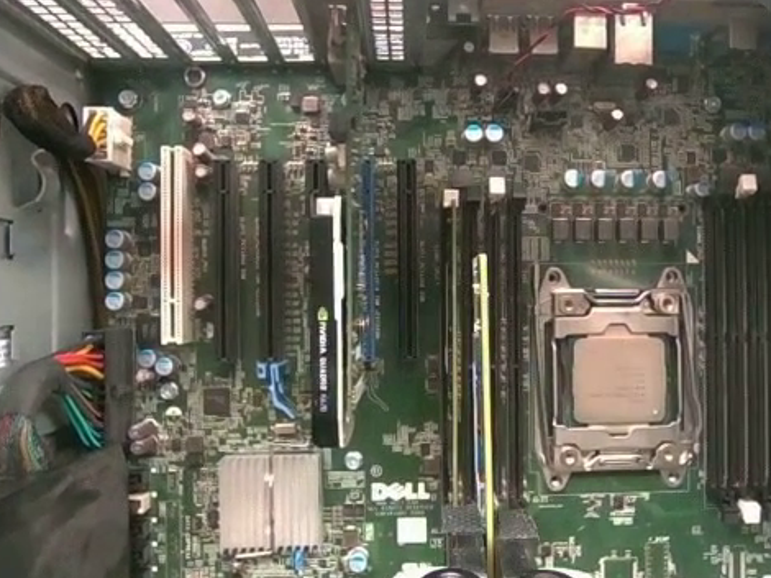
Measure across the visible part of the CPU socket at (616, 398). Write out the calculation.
Physical size ≈ 8.3 cm
Edges: (616, 289), (616, 470)
Apparent size = 470 - 289 = 181 px
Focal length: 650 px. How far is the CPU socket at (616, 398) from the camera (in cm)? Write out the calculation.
Distance = focal length · physical size / apparent size = 650 · 8.3 / 181 = 29.8 cm
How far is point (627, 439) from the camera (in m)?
0.296
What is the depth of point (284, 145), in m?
0.296
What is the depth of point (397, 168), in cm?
29.0
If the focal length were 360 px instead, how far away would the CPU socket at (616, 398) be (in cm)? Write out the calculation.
Distance = focal length · physical size / apparent size = 360 · 8.3 / 181 = 16.5 cm
